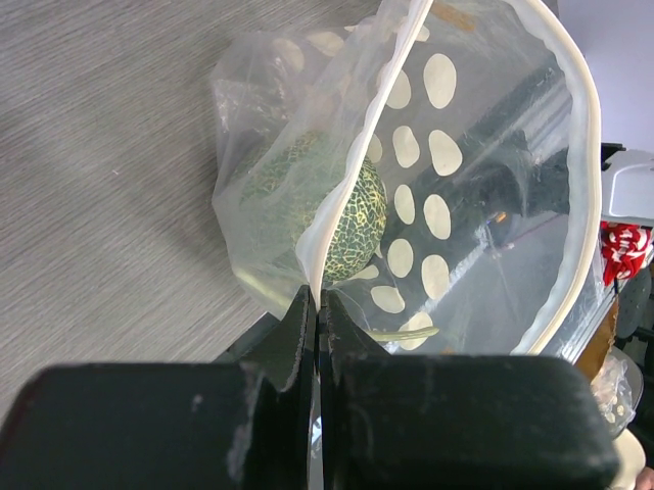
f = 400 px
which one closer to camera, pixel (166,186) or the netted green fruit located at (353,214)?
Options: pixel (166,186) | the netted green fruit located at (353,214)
the netted green fruit located at (353,214)
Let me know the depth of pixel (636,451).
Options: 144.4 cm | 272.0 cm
144.4 cm
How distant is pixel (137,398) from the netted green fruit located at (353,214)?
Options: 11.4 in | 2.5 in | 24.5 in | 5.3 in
5.3 in
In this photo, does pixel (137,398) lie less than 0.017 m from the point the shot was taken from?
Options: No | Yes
No
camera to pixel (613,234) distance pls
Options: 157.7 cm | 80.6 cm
80.6 cm
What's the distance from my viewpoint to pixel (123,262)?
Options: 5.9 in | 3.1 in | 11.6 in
11.6 in
